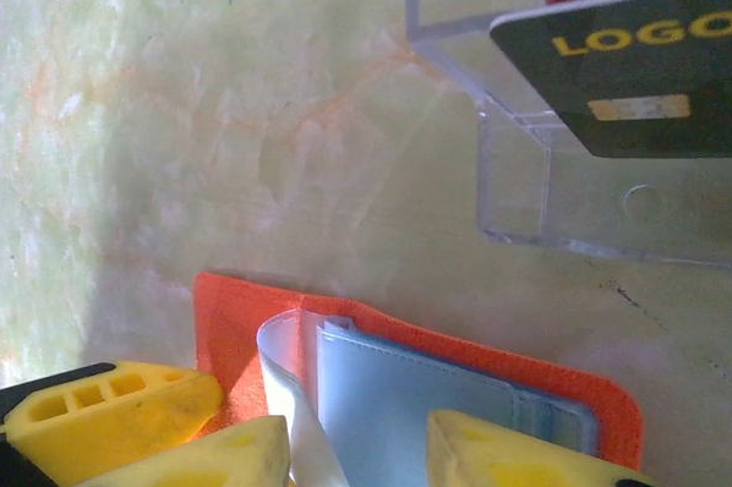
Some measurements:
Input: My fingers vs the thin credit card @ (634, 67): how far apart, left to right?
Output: 29 mm to the right.
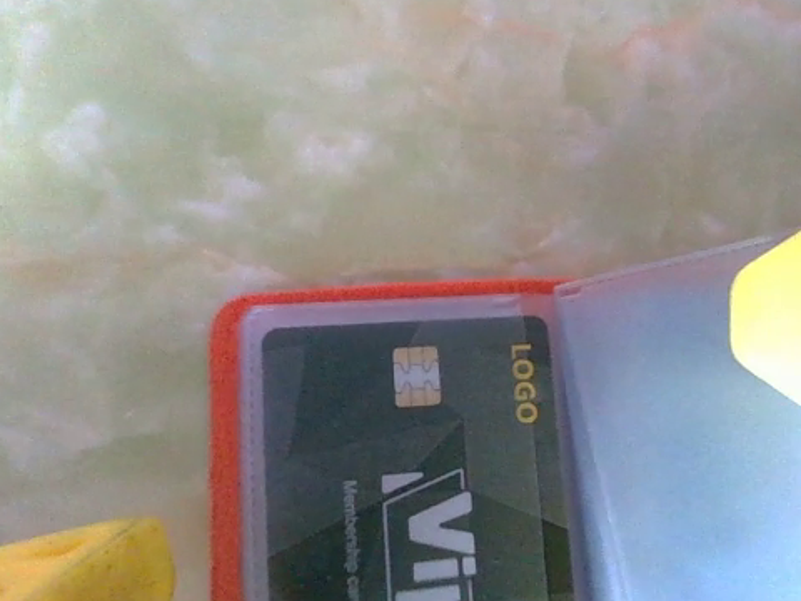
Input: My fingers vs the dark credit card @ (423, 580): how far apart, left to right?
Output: 13 mm to the left.
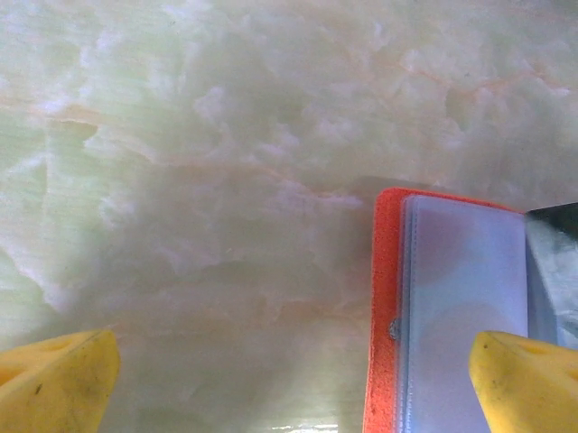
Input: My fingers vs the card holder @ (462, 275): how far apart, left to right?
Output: 63 mm to the right.
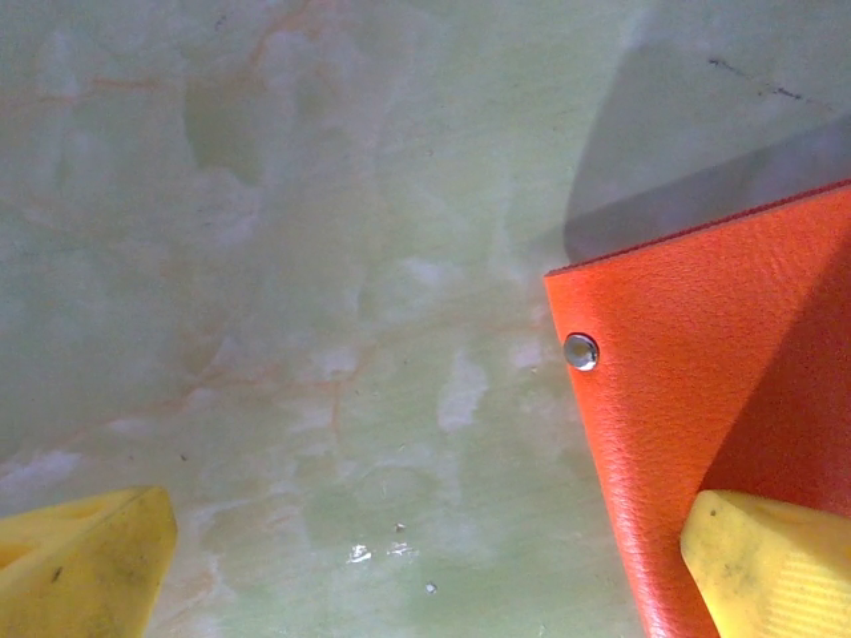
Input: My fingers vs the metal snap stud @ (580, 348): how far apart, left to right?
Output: 25 mm to the right.
